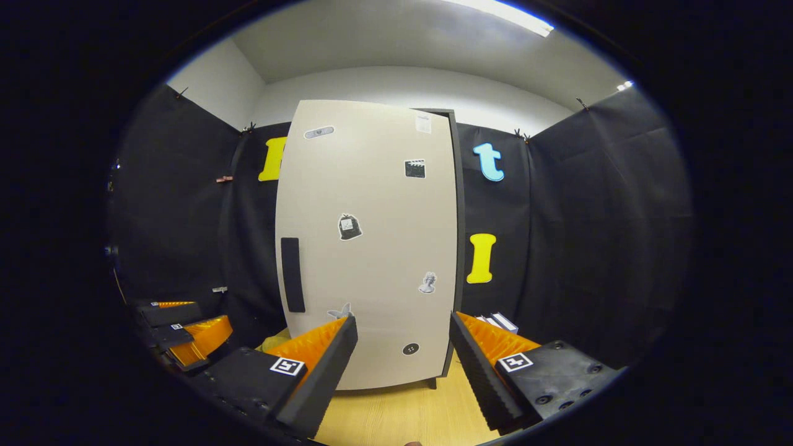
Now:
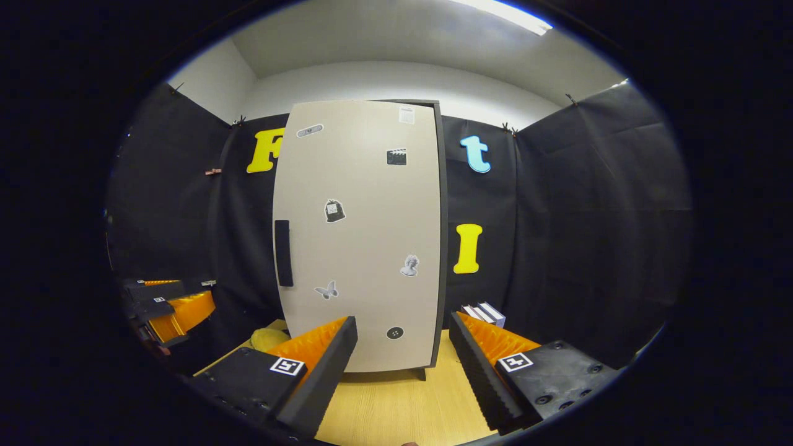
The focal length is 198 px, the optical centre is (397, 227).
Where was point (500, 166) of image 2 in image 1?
[514, 174]
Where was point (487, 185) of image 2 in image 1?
[501, 194]
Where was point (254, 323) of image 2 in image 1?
[264, 330]
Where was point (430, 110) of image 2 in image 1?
[444, 119]
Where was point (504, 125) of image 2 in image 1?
[516, 131]
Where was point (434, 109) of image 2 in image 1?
[449, 118]
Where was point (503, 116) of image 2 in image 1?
[515, 122]
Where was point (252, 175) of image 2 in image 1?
[264, 183]
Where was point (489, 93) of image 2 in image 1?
[500, 98]
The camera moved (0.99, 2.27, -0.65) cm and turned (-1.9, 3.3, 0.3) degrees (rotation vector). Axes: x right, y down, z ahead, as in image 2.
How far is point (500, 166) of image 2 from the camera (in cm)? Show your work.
Match in image 1: (514, 174)
Lens distortion: too large to triangulate
Estimated depth ≈ 108.5 cm
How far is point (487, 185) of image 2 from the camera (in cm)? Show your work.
Match in image 1: (501, 194)
Lens distortion: too large to triangulate
Estimated depth ≈ 107.1 cm
